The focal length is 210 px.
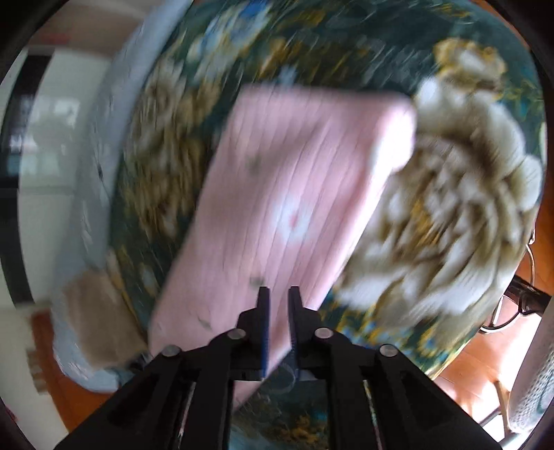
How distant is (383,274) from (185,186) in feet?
0.921

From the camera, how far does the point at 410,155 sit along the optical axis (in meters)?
0.147

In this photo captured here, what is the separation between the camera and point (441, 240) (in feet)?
0.464

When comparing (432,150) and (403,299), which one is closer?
(432,150)

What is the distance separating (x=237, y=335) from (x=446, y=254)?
0.174 meters

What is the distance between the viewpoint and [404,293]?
6.45 inches

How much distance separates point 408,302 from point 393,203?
0.300 feet

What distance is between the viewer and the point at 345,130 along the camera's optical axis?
155mm

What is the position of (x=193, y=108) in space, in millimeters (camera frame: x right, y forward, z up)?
(-131, 279, 204)

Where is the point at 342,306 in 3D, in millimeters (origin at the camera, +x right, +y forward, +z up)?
(65, 194, -68)

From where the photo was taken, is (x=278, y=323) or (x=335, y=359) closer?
(x=335, y=359)

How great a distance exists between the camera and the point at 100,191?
448 mm

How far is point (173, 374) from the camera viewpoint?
55 millimetres

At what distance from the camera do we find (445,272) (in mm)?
141

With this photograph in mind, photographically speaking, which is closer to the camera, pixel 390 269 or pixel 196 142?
pixel 390 269

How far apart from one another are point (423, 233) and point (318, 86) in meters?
0.176

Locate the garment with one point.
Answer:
[294, 208]

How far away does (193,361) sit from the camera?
6.6 cm

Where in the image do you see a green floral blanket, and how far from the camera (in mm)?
[450,215], 134 mm
